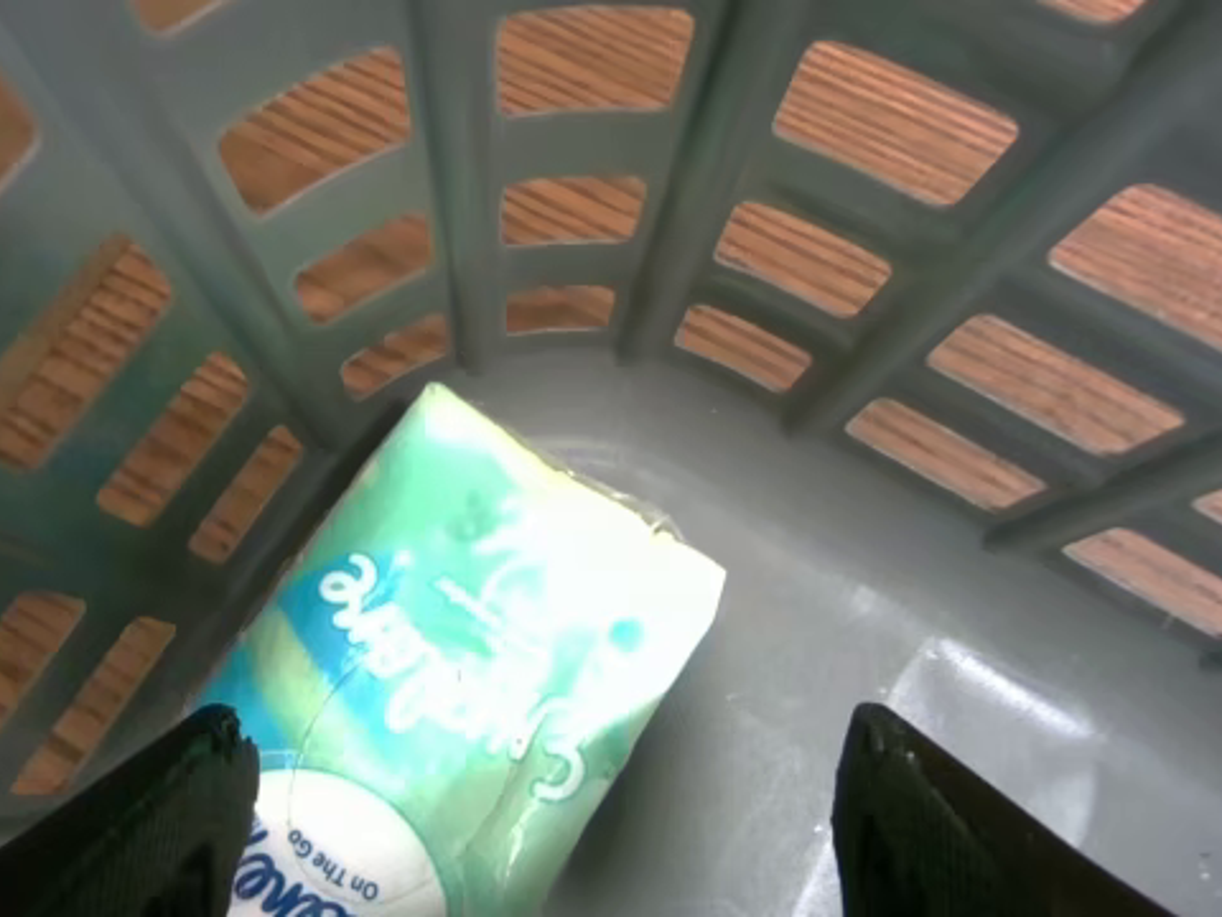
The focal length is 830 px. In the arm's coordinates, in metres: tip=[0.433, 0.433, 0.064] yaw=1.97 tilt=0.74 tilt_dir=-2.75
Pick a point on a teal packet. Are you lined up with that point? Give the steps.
Teal packet: pixel (451, 666)
Spot straight below the gripper: (502, 747)
Offset right in the picture ≈ -0.007 m
Offset up in the picture ≈ 0.011 m
Picture right, in the arm's axes = (cos(yaw), sin(yaw)) = (cos(1.97), sin(1.97)) = (-0.389, 0.921)
Picture up, in the arm's axes = (-sin(yaw), cos(yaw)) = (-0.921, -0.389)
Move = offset right × picture right + offset up × picture up = -0.007 × (-0.389, 0.921) + 0.011 × (-0.921, -0.389) = (-0.007, -0.011) m
Goal = tip + move = (0.433, 0.433) + (-0.007, -0.011) = (0.426, 0.422) m
Length of the move = √((-0.007)² + (-0.011)²) = 0.013 m
Lined up (within 0.02 m)? 0.013 < 0.02, so yes
